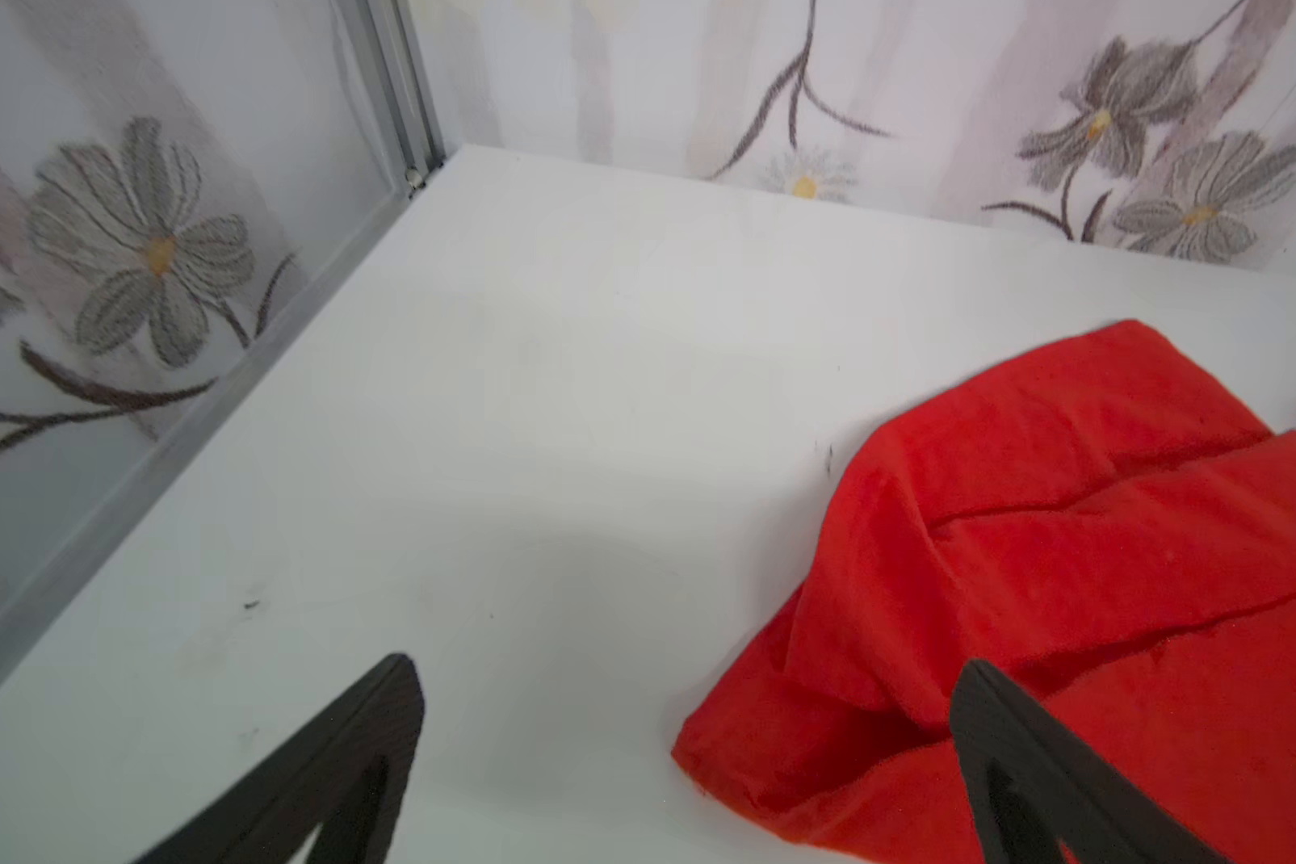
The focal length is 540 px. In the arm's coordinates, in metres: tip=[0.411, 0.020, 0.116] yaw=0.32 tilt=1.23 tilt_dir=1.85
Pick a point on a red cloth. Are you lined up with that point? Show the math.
Red cloth: pixel (1105, 575)
Going straight down, the gripper lands at: (644, 797)
Gap right in the image: about 0.194 m
Gap up in the image: about 0.073 m
Image right, in the arm's axes = (cos(yaw), sin(yaw)) = (cos(0.32), sin(0.32)) = (0.949, 0.315)
Image up, in the arm's axes = (-sin(yaw), cos(yaw)) = (-0.315, 0.949)
Move = gap right * image right + gap up * image up = 0.194 * (0.949, 0.315) + 0.073 * (-0.315, 0.949) = (0.161, 0.130) m
New position = tip + move = (0.411, 0.020) + (0.161, 0.130) = (0.572, 0.150) m
Distance to move = sqrt(0.161^2 + 0.130^2) = 0.207 m
Lined up (within 0.02 m)? 0.207 >= 0.02, so no
